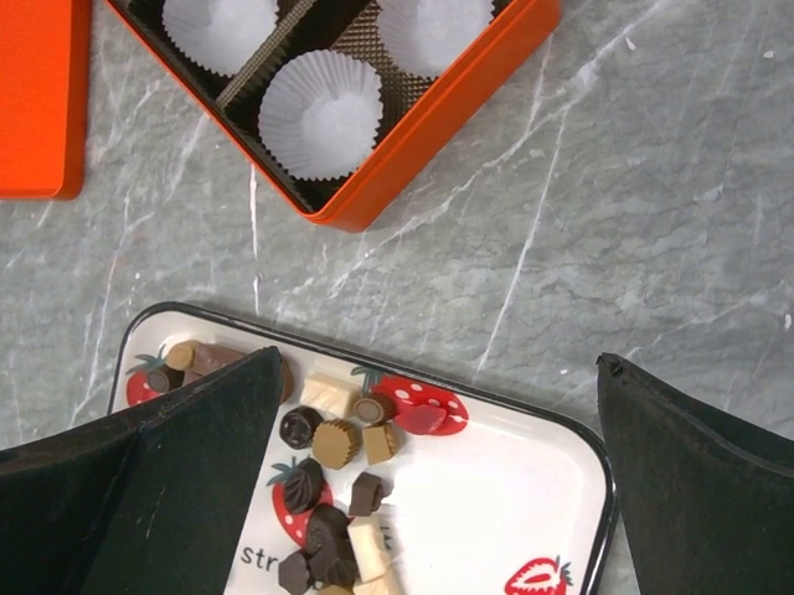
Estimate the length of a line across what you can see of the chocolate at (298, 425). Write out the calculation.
Actual size ≈ 2.9 cm
Edge pixels: (289, 445), (308, 406)
Size in the image = √((308 - 289)² + (445 - 406)²) = 43 px
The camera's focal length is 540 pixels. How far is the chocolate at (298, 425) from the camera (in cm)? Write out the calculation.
Depth = focal length · actual size / size in the image = 540 · 2.9 / 43 = 36.4 cm
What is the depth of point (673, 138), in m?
0.318
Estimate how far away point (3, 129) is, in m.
0.426
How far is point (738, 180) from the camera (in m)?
0.310
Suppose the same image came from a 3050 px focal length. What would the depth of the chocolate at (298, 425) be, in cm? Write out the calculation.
Depth = focal length · actual size / size in the image = 3050 · 2.9 / 43 = 205.7 cm
